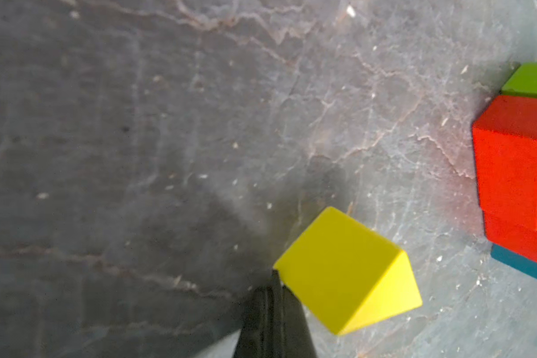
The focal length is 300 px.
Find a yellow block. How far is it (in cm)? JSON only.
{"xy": [345, 269], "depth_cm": 8.6}
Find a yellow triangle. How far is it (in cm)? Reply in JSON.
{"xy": [392, 297], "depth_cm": 8.6}
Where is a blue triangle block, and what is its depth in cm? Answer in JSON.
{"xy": [535, 269], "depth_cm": 18.6}
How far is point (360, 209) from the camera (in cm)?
11.6
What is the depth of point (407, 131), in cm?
12.3
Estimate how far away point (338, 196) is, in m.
0.107
